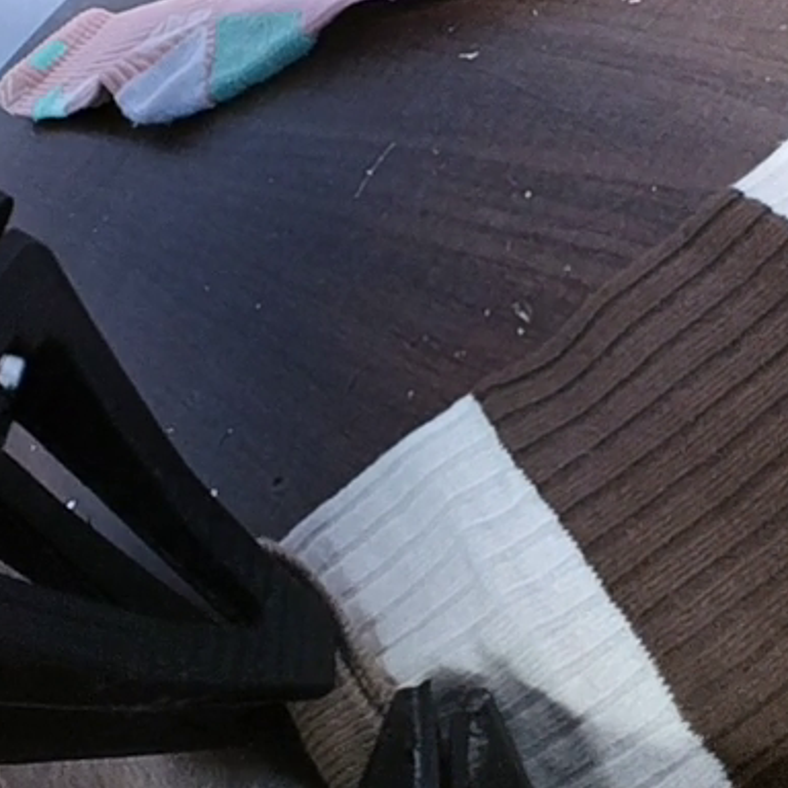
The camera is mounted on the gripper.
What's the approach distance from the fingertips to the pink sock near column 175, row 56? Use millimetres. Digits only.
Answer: 201
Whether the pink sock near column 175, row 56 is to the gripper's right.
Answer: No
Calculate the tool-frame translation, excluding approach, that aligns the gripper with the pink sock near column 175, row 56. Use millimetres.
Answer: left by 102 and up by 92
